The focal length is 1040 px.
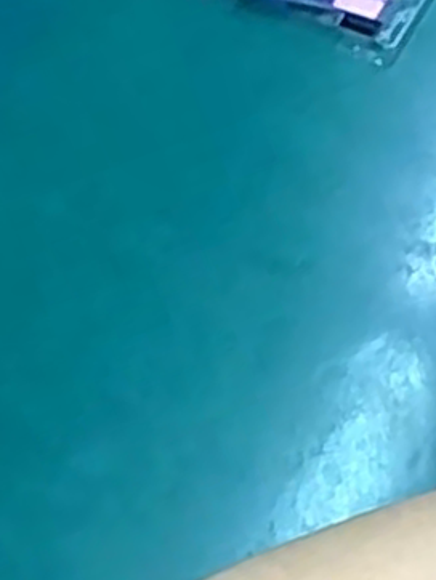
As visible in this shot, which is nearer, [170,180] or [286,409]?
[286,409]

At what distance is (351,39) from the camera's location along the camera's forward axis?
454mm

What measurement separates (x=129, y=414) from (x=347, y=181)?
0.437 ft

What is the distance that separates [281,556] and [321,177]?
186mm

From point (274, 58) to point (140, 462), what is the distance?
7.71 inches

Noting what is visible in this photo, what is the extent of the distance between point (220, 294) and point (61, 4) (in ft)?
0.557

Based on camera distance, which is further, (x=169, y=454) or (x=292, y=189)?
(x=292, y=189)

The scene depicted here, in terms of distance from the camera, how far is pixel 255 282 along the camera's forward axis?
38.2cm

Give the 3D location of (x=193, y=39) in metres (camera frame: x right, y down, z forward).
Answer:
(-0.011, -0.109, 0.450)

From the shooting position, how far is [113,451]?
1.111 feet

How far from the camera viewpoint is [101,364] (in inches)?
14.07

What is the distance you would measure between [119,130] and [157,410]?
0.128 metres

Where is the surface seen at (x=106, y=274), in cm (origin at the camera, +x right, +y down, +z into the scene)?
(-4.0, -0.6, 38.1)

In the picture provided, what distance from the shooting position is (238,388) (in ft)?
1.163

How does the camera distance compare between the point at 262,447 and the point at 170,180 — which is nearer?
the point at 262,447

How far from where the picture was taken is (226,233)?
395 millimetres

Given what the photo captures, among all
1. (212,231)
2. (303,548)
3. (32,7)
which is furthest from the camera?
(32,7)

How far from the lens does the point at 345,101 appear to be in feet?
1.436

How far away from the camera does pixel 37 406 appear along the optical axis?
0.347 metres

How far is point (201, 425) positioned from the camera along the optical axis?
34.6 centimetres

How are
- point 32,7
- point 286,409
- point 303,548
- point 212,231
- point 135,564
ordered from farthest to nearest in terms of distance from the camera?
point 32,7 > point 212,231 > point 286,409 > point 135,564 > point 303,548

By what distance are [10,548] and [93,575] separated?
0.086ft

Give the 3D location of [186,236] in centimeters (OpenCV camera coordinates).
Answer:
(-1.1, -2.0, 39.3)
